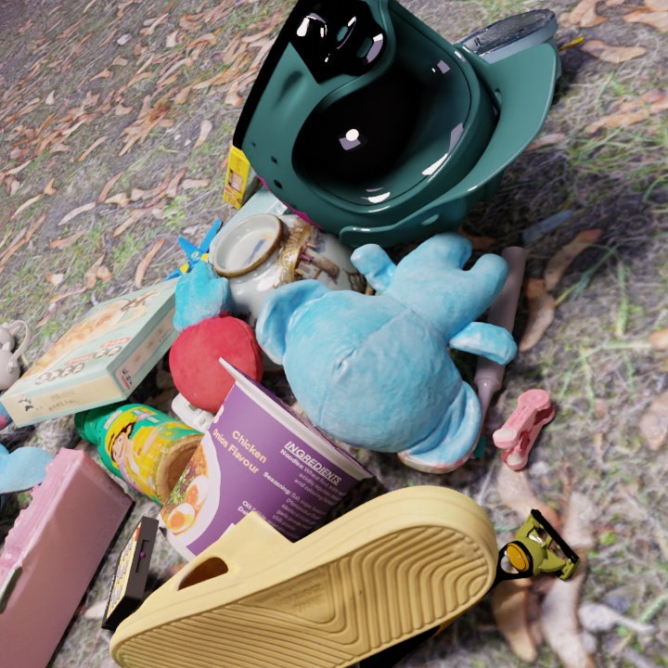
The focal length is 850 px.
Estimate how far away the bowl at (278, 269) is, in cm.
77.1
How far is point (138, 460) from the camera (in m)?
0.714
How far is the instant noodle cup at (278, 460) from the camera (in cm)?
61.0
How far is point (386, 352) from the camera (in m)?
0.554
